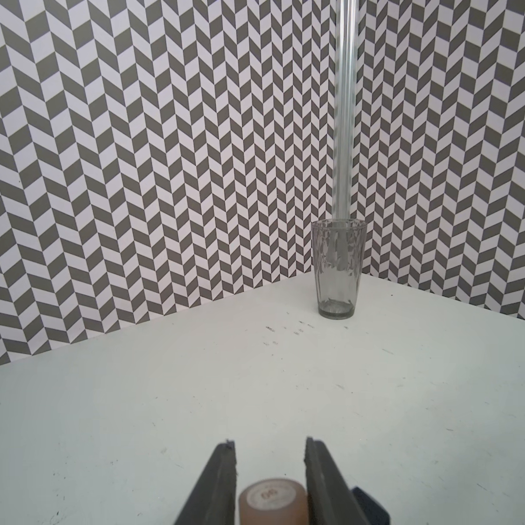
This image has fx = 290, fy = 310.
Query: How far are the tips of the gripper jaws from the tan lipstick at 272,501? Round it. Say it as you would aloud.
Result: Three centimetres
